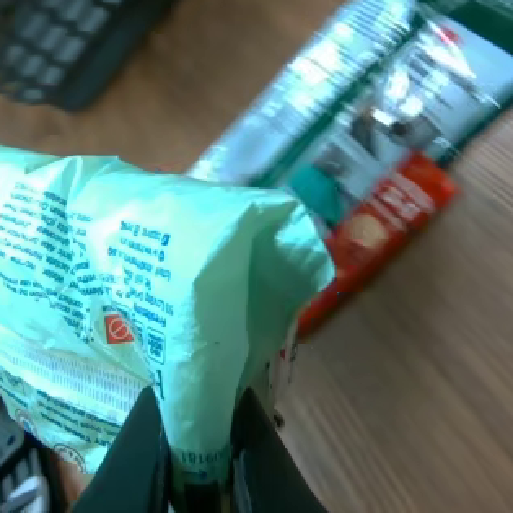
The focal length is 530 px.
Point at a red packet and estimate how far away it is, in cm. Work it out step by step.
Position in the image: (414, 192)
Opposite edges: (341, 224), (382, 266)
Apparent span = √((382 - 341)² + (266 - 224)²) = 59 px
Real span ≈ 3.2 cm
Depth = focal length × real span / apparent span = 530 × 3.2 / 59 = 28.7 cm
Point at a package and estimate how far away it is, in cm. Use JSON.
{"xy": [147, 274], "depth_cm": 8.1}
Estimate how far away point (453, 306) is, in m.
0.265
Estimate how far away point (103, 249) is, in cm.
8.9
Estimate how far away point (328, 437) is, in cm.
28.3
